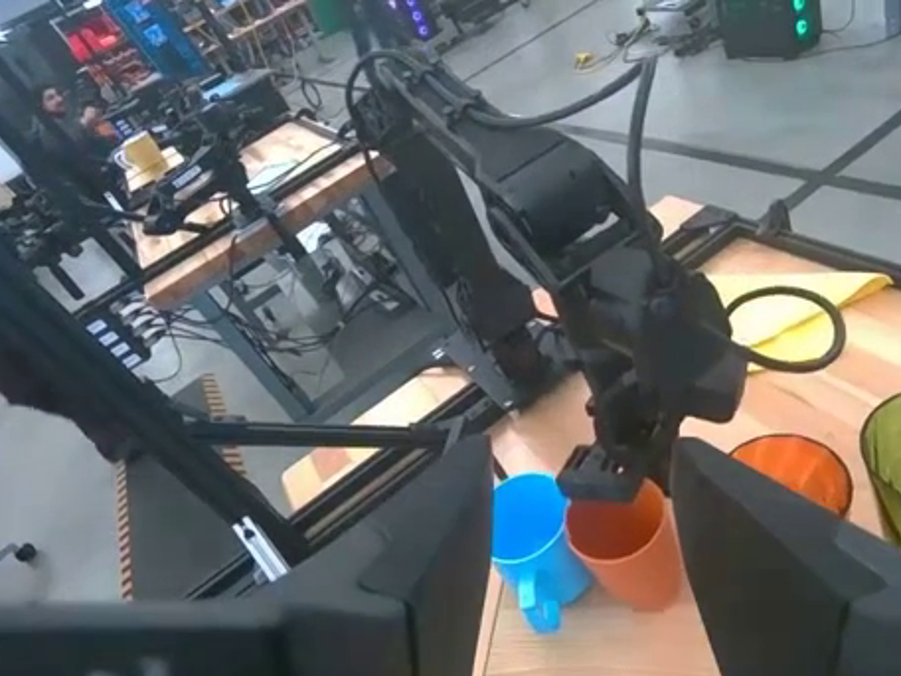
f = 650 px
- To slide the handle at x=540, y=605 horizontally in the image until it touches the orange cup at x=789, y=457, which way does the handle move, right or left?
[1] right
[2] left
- [1] right
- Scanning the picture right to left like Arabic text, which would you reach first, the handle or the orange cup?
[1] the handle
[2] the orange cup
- [2] the orange cup
